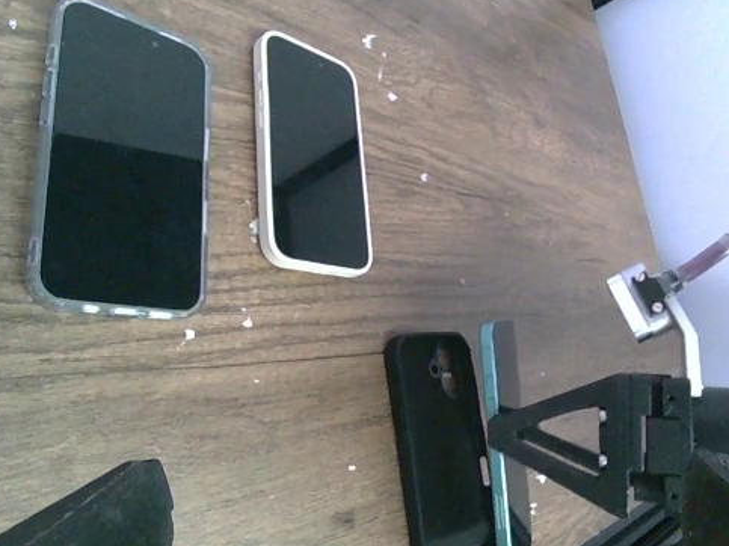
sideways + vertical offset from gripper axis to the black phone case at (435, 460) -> 0.7 centimeters right, 19.3 centimeters down
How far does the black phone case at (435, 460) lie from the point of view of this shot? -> 37.7 centimeters
